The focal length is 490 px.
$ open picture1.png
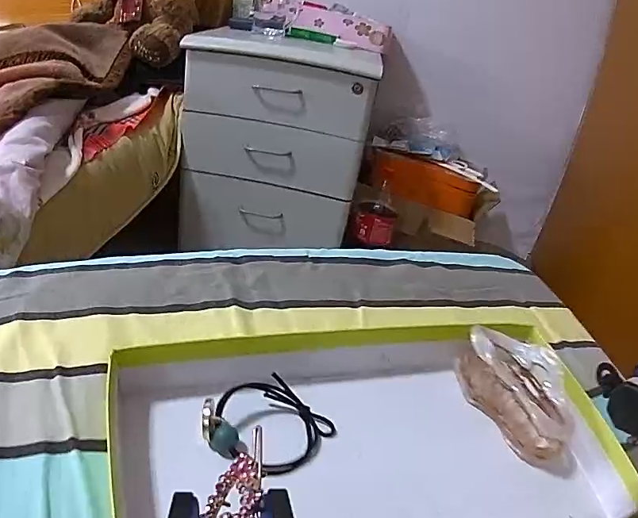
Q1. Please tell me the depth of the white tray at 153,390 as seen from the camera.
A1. Around 0.232 m.

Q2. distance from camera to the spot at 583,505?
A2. Around 0.235 m.

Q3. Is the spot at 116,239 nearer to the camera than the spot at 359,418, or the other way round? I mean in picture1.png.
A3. The spot at 359,418.

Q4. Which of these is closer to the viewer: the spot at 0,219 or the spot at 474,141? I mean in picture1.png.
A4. The spot at 0,219.

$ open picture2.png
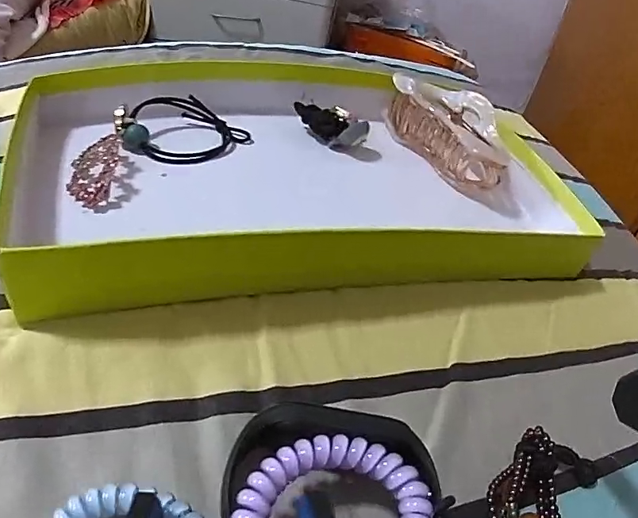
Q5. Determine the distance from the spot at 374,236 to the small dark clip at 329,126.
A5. Around 0.110 m.

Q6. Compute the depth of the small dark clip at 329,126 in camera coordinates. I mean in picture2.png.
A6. Around 0.260 m.

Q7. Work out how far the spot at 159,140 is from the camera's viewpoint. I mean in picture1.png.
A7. Around 0.962 m.

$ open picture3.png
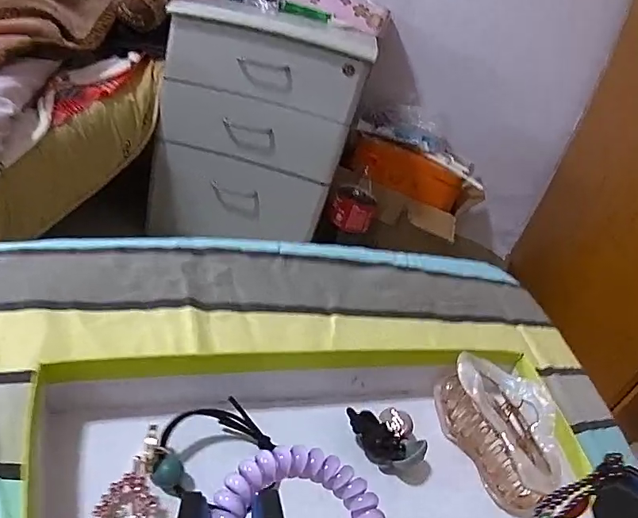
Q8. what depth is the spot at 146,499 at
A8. Around 0.165 m.

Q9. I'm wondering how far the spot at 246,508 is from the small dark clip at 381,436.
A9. Around 0.114 m.

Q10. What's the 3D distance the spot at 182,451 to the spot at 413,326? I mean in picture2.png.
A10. Around 0.102 m.

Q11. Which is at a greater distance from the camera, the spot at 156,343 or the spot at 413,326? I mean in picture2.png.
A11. The spot at 413,326.

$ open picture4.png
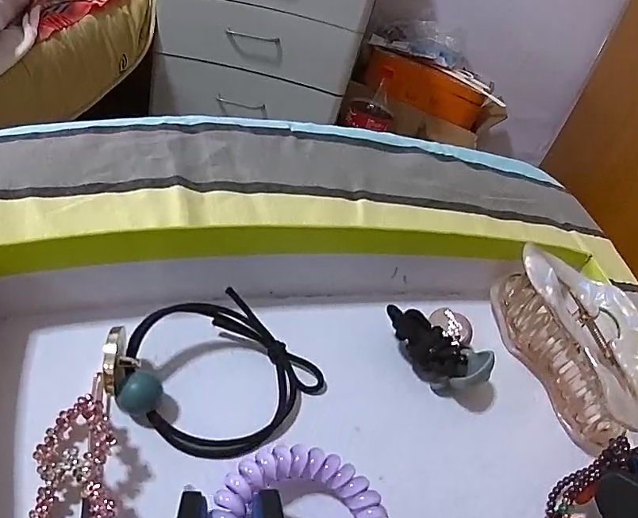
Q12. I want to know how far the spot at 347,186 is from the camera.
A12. Around 0.253 m.

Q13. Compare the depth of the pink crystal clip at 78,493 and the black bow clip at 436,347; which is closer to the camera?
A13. The pink crystal clip.

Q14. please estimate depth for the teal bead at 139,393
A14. Around 0.123 m.

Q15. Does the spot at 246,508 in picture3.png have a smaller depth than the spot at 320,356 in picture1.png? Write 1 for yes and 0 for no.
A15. 1

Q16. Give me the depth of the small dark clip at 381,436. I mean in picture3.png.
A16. Around 0.216 m.

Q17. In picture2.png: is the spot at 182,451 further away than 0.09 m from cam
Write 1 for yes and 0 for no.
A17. 1

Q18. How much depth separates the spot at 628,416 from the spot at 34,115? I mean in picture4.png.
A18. Around 0.456 m.

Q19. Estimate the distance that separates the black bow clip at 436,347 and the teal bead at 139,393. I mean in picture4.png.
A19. Around 0.100 m.

